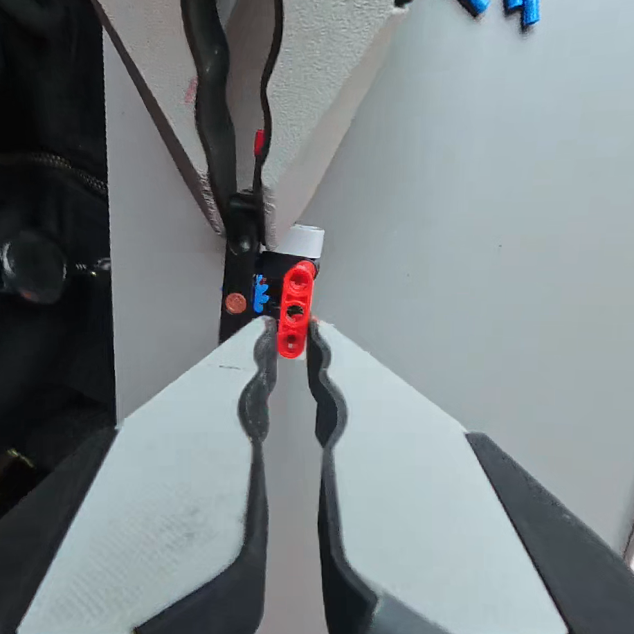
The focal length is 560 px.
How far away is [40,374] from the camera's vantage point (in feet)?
0.93

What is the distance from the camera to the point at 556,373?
0.786ft

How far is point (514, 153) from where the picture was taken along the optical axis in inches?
8.64

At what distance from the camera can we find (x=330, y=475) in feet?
0.29

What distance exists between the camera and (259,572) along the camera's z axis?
0.07m

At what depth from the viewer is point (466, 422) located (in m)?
0.25

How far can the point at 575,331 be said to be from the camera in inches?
9.22
